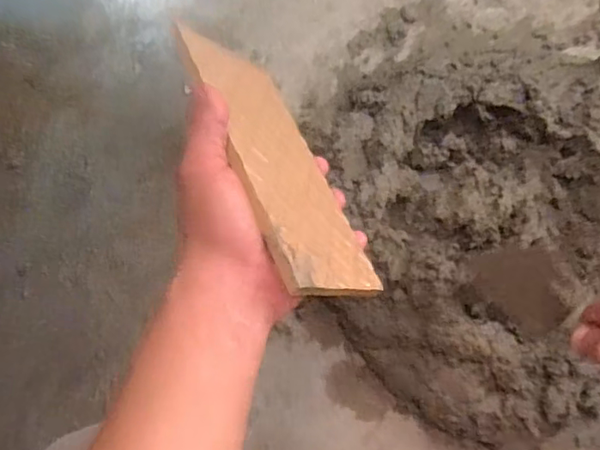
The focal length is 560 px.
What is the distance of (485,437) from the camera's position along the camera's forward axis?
580mm

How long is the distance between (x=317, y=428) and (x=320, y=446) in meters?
0.019

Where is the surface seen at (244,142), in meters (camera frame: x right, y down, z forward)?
(-0.033, -0.050, 0.335)

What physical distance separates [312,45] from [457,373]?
1.475 ft

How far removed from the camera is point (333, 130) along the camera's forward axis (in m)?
0.634

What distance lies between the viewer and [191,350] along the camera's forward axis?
0.270m

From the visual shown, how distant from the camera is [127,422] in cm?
25.1

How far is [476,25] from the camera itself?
2.495 feet

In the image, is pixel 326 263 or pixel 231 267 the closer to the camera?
pixel 231 267

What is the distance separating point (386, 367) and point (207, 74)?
0.392 meters

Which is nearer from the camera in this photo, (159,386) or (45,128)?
(159,386)

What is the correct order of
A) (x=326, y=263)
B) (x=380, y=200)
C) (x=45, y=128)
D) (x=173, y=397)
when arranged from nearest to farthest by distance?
(x=173, y=397)
(x=326, y=263)
(x=380, y=200)
(x=45, y=128)

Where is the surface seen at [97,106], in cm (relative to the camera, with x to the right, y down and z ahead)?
(-25.7, -14.9, 70.9)

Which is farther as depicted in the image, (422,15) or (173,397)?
(422,15)

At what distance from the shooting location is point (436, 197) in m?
0.657

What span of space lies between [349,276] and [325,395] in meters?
0.325

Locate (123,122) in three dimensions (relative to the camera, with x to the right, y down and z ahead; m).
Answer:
(-0.223, -0.129, 0.706)

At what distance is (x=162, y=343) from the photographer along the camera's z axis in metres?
0.270

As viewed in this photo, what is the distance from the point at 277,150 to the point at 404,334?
300 mm

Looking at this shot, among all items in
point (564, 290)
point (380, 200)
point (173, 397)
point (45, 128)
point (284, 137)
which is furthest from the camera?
point (45, 128)

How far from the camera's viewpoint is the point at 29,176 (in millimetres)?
688

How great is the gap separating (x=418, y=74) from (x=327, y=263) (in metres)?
0.412

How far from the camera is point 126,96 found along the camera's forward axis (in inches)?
28.10
